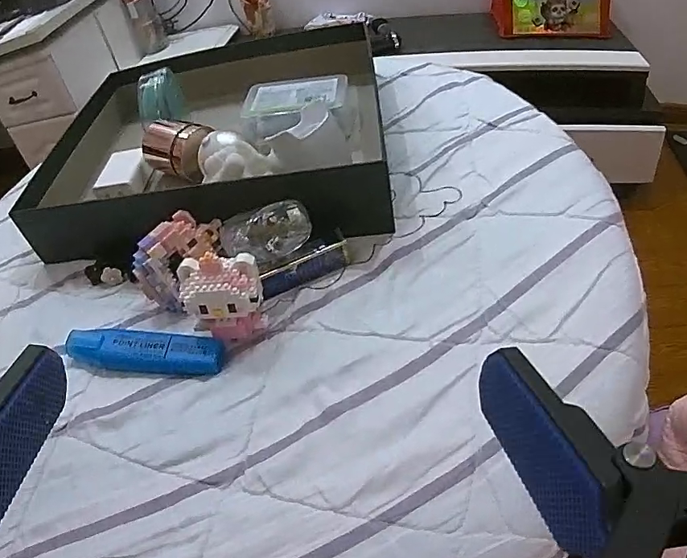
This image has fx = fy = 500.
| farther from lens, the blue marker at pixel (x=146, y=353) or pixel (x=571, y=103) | pixel (x=571, y=103) |
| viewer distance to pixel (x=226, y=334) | 27.2 centimeters |
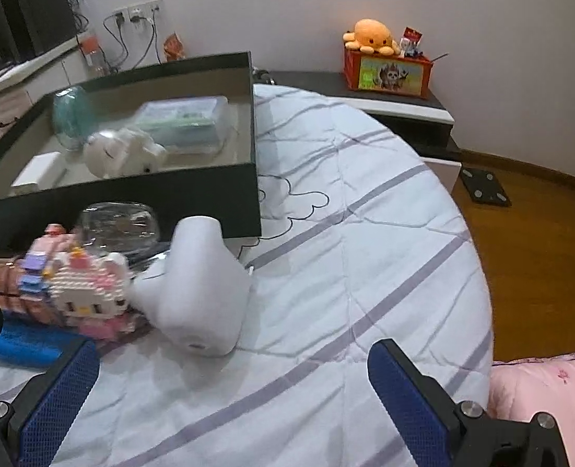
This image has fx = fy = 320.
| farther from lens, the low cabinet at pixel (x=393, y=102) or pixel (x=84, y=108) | the low cabinet at pixel (x=393, y=102) |
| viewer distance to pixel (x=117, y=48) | 113.8 centimeters |
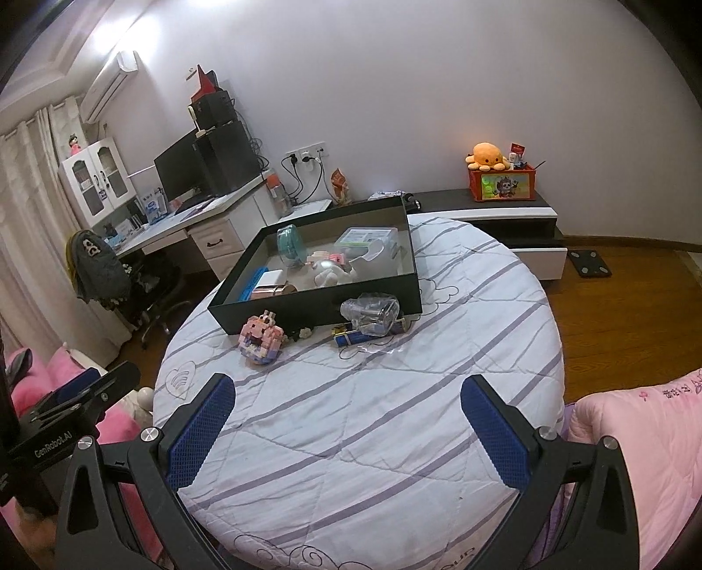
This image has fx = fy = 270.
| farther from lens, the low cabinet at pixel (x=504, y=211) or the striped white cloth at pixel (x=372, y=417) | the low cabinet |
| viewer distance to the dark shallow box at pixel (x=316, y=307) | 31.3 centimeters |
